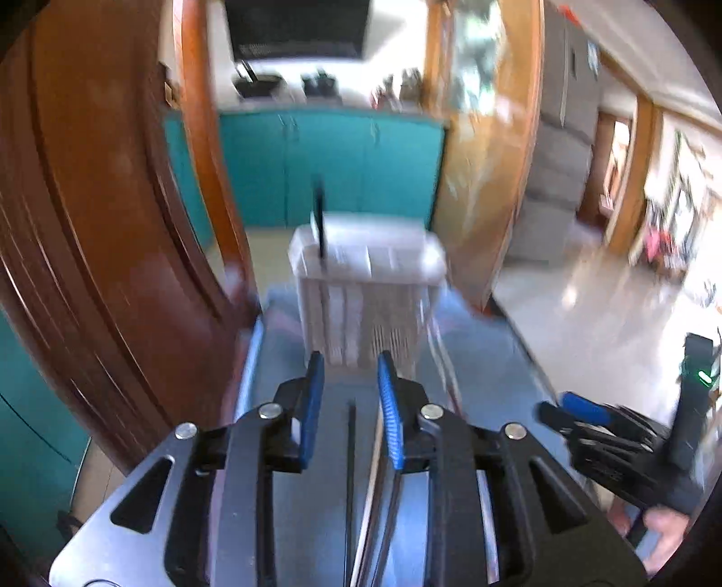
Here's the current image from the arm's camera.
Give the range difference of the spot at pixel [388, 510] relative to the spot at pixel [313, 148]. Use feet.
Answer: Roughly -3.7 ft.
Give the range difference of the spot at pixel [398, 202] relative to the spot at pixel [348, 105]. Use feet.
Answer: Roughly 1.1 ft.
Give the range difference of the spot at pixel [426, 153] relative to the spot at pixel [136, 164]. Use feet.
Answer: Roughly 4.1 ft.
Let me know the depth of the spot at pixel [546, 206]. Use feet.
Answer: Roughly 4.5 ft.
